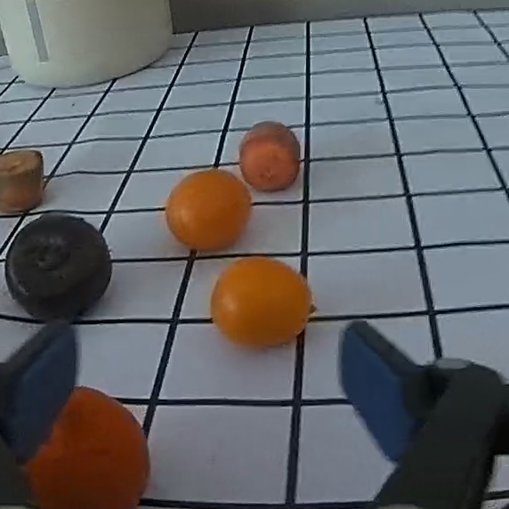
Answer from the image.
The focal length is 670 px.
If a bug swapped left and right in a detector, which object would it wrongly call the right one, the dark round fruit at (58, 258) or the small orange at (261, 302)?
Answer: the dark round fruit
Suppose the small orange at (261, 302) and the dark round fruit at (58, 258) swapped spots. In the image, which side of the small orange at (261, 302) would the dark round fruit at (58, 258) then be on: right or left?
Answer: right
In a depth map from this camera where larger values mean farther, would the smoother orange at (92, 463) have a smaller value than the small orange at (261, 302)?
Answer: yes
